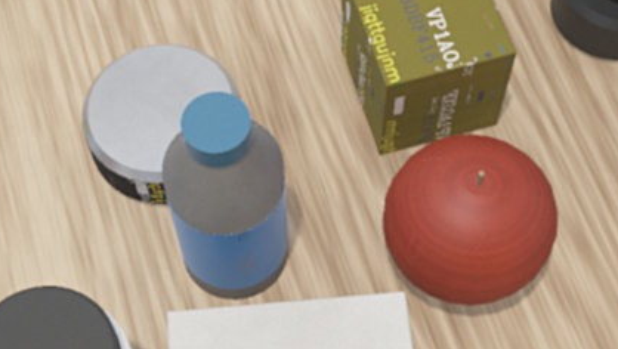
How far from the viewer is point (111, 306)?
599 millimetres

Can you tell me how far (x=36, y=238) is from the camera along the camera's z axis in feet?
2.026

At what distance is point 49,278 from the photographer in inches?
23.89

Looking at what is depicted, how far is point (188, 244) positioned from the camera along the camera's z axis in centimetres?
55.6

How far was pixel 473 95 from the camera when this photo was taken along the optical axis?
61.0 centimetres

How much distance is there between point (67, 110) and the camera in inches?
25.77

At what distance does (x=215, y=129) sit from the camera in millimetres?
493
